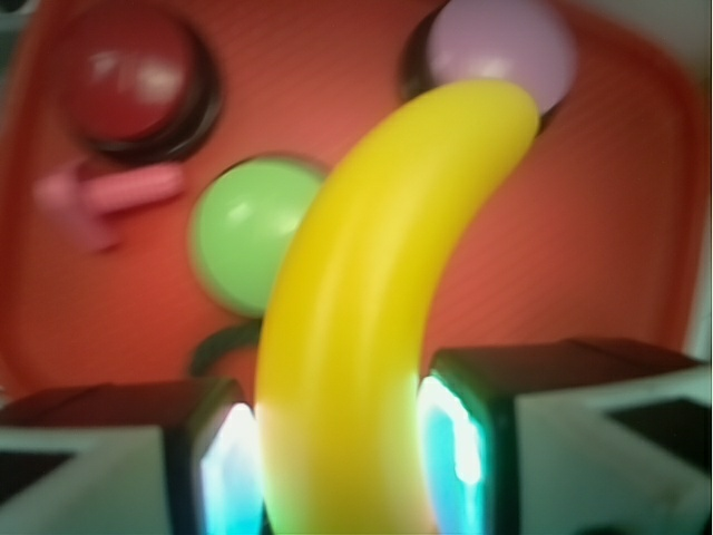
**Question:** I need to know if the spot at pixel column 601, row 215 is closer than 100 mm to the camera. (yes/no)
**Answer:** no

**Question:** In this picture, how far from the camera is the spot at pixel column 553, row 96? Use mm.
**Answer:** approx. 168 mm

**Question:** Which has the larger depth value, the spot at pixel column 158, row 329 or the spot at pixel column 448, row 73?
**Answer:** the spot at pixel column 158, row 329

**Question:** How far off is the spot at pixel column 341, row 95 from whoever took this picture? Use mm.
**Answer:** approx. 194 mm

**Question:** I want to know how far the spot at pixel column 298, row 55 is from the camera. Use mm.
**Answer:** approx. 192 mm

